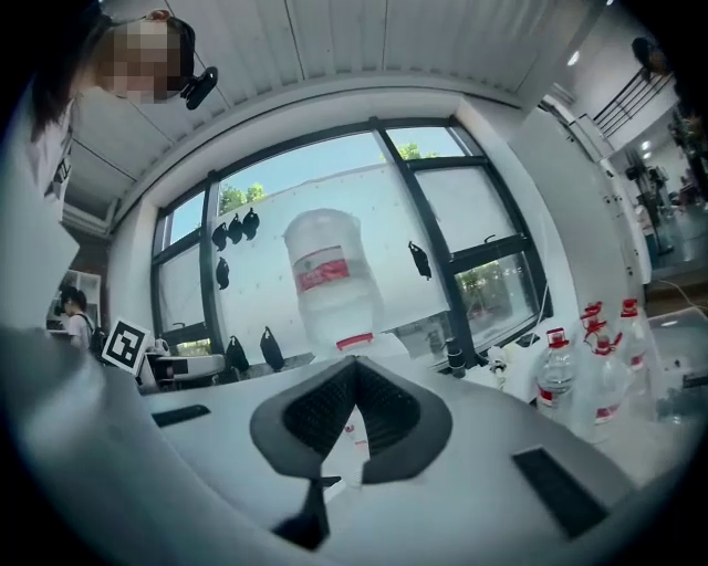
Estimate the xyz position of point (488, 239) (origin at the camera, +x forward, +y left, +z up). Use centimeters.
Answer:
(106.5, -100.5, 28.1)

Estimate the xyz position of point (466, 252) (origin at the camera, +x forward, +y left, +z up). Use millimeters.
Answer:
(1026, -756, 163)

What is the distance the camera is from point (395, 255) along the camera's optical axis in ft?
3.651

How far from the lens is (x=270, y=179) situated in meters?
1.304

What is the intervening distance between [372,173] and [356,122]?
694mm

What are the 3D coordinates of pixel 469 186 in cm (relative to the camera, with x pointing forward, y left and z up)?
(115.9, -96.1, 76.6)

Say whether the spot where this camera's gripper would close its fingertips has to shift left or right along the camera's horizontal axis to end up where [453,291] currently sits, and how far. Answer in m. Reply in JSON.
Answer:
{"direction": "right", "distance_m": 0.633}

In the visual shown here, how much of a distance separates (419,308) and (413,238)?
19.37 inches

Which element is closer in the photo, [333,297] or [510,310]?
[333,297]

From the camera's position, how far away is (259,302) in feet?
3.649

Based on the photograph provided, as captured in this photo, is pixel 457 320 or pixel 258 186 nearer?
pixel 457 320

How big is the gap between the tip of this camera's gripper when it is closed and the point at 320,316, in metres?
0.374

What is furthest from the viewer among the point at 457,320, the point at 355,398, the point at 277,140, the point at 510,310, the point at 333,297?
the point at 277,140

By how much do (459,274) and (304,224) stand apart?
1.105 meters

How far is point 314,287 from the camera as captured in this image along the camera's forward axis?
468 millimetres

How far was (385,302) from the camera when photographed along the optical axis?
3.494 ft

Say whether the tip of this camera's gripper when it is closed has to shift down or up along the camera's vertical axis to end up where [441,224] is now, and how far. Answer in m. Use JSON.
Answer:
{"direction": "up", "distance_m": 0.420}

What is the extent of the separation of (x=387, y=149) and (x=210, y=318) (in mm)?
1958

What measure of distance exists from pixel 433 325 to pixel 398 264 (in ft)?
1.555

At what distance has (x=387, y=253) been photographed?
1118mm

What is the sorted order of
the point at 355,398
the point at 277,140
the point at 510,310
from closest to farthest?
1. the point at 355,398
2. the point at 510,310
3. the point at 277,140

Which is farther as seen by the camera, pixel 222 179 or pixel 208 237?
pixel 222 179

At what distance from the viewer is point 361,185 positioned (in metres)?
1.225

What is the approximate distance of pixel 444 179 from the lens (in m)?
1.171

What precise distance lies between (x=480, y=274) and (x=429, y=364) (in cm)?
77.8

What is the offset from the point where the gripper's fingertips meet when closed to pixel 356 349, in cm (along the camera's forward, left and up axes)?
(36.3, -0.8, -16.6)

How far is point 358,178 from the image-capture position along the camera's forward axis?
1238 mm
